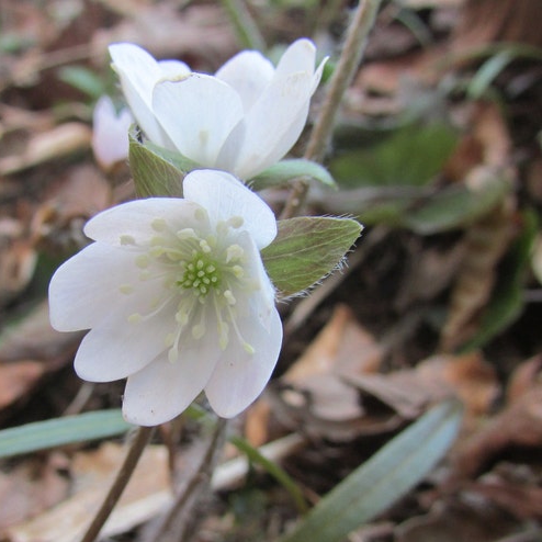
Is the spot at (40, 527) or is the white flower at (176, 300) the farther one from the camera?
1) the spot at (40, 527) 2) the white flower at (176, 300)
1
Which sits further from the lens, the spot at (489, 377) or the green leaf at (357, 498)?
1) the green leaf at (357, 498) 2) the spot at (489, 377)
2
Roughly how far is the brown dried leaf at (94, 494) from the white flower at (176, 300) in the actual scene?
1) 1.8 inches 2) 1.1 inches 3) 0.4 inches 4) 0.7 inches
1
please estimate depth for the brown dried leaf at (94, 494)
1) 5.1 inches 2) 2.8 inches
1
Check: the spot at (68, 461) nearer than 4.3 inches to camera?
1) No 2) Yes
1
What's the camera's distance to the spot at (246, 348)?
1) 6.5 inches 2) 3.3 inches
2
